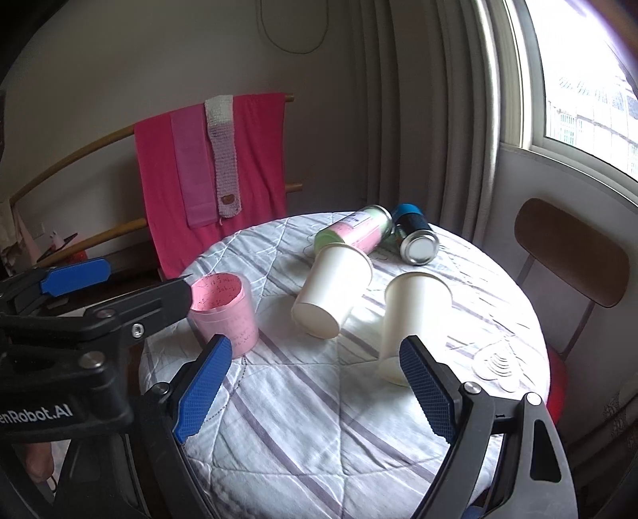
[request] Give me a length estimate for the white paper cup seen at (339, 276).
(A) 15.0 cm (B) 10.5 cm
[reply] (B) 10.5 cm
[request] Please identify which of the white paper cup seen at (339, 276) and the green-lidded jar seen at (366, 228) is nearest the camera.
(A) the green-lidded jar (B) the white paper cup
[reply] (B) the white paper cup
[request] Give me the direct distance from the green-lidded jar seen at (366, 228) to the white paper cup seen at (339, 276).
(A) 27.1 cm (B) 13.5 cm (C) 38.4 cm (D) 19.1 cm
[reply] (B) 13.5 cm
